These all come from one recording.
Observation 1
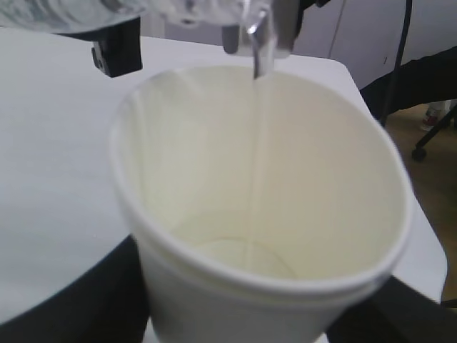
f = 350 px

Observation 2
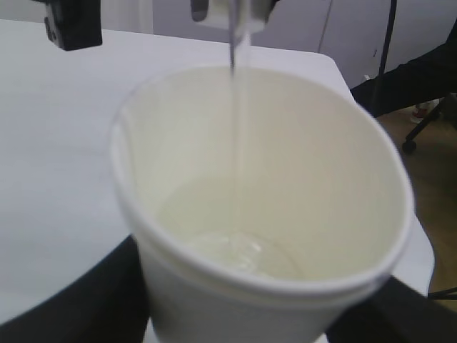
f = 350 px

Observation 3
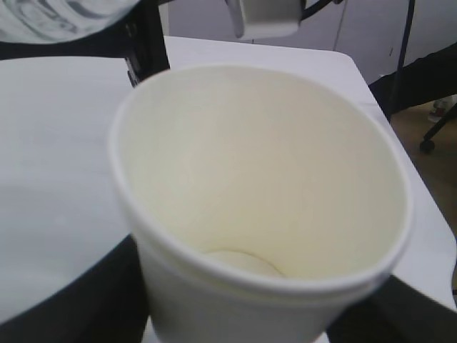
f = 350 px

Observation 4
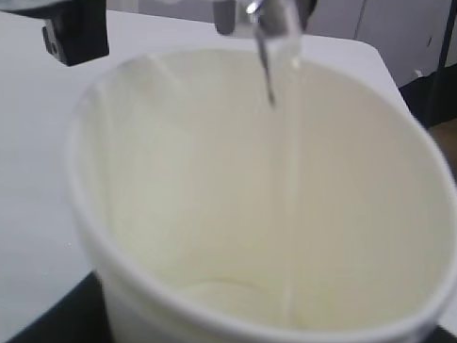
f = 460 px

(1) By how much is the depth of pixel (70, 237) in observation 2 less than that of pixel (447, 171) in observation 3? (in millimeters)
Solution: 1352 mm
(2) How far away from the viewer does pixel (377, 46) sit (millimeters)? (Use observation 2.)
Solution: 1704 mm
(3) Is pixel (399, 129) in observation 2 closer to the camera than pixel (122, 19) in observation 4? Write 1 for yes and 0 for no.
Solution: 0
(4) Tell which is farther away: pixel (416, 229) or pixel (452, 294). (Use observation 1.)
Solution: pixel (452, 294)
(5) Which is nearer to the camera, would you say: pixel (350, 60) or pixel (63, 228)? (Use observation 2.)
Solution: pixel (63, 228)
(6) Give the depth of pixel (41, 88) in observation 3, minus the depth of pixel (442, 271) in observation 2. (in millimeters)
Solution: -755 mm
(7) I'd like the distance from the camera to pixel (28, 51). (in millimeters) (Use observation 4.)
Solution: 469 mm
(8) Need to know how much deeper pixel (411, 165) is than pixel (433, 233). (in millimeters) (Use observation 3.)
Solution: 73 mm
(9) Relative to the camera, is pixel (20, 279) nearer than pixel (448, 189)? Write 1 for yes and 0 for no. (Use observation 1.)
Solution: 1
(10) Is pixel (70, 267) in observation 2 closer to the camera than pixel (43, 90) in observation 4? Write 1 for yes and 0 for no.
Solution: 1
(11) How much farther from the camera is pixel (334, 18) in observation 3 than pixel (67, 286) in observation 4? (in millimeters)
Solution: 1325 mm
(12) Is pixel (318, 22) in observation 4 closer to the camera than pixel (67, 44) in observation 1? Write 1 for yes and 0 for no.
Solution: 0
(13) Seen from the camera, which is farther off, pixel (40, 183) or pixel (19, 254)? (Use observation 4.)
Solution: pixel (40, 183)
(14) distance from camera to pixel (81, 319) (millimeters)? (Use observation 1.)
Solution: 61 mm
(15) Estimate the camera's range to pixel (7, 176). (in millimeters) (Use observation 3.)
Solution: 284 mm
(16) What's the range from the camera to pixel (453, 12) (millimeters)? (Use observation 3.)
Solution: 1559 mm
